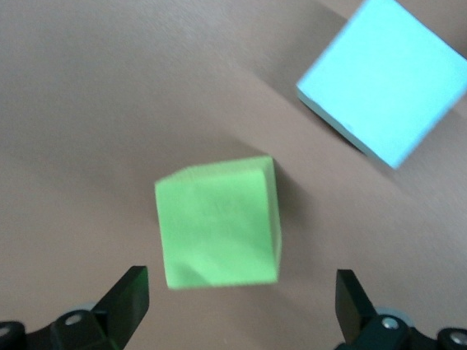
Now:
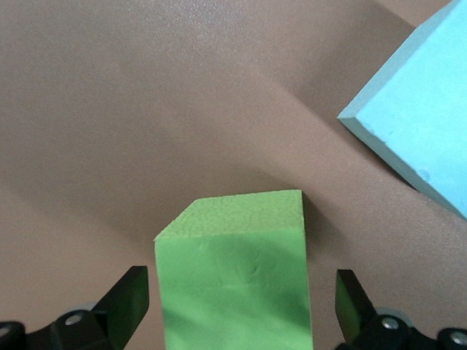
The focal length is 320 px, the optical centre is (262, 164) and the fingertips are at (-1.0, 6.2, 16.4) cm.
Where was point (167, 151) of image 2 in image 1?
[164, 130]
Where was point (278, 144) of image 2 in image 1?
[253, 121]
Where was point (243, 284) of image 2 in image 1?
[221, 216]
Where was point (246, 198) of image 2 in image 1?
[227, 162]
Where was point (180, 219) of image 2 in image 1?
[175, 174]
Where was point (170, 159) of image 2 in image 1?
[166, 136]
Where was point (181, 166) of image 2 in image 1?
[176, 141]
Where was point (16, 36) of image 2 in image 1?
[42, 41]
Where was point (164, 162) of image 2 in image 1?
[162, 139]
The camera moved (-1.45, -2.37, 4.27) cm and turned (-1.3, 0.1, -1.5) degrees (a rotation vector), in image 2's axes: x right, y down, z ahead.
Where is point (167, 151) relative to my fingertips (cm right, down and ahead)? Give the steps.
Match in image 1: (164, 130)
Lens distortion: small
Without the rotation = (164, 130) rotated by (1.3, -0.1, 1.5) degrees = (164, 120)
Parallax in y = 120 - 151 = -31 px
Pixels from centre = 120 - 164 = -44 px
Depth = (focal length * move down - pixels from centre * move ahead) / parallax = (320 * (-2.37) - (-44) * 4.27) / (-31) = (-758.4 - (-187.88)) / (-31) = -570.52 / (-31) = 18.4 cm
Right of the camera = (x - centre x) * depth / focal length = (167 - 262) * 18.4 / 320 = -5.5 cm
Down from the camera = (y - centre y) * depth / focal length = (151 - 164) * 18.4 / 320 = -0.7 cm
Offset = (right, down, depth) - fingertips = (-5.5, -0.7, 18.4) - (-1.0, 6.2, 16.4) = (-4.5, -6.9, 2.0) cm
Would the fingertips close on that exact spot? no
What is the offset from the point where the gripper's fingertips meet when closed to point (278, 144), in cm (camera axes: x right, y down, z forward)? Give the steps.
Match in image 1: (253, 121)
Lens distortion: small
Without the rotation = (253, 121) rotated by (1.3, -0.1, 1.5) degrees = (254, 113)
Parallax in y = 113 - 144 = -31 px
Pixels from centre = 113 - 164 = -51 px
Depth = (focal length * move down - pixels from centre * move ahead) / parallax = (320 * (-2.37) - (-51) * 4.27) / (-31) = (-758.4 - (-217.77)) / (-31) = -540.63 / (-31) = 17.4 cm
Right of the camera = (x - centre x) * depth / focal length = (278 - 262) * 17.4 / 320 = 0.9 cm
Down from the camera = (y - centre y) * depth / focal length = (144 - 164) * 17.4 / 320 = -1.1 cm
Offset = (right, down, depth) - fingertips = (0.9, -1.1, 17.4) - (-1.0, 6.2, 16.4) = (1.9, -7.3, 1.0) cm
Would the fingertips close on that exact spot? no
